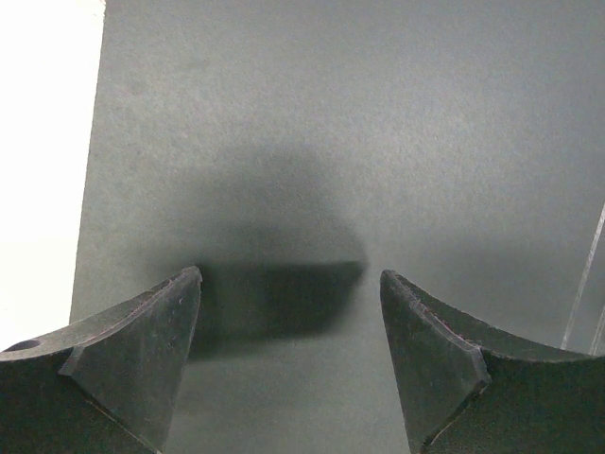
What's the camera's distance to the spot at column 264, row 218 in inches? Number only.
6.0
How far is the spot at column 282, row 264 from me, looking through this camera in inches? Number only.
6.2
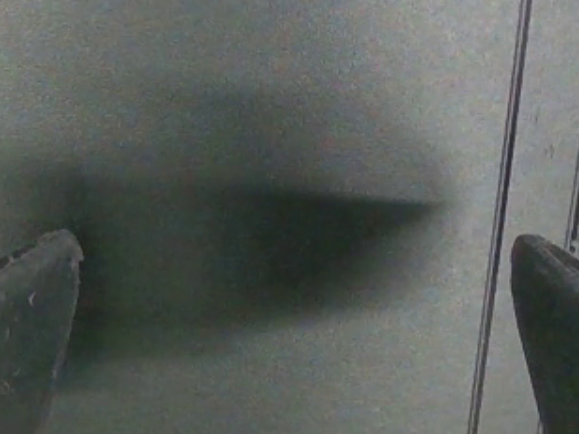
What's the camera's distance to the spot at column 299, row 232 in inches? Number only.
6.4
How far is the spot at column 85, row 49 from me, looking through this camera in inches? Number only.
5.6
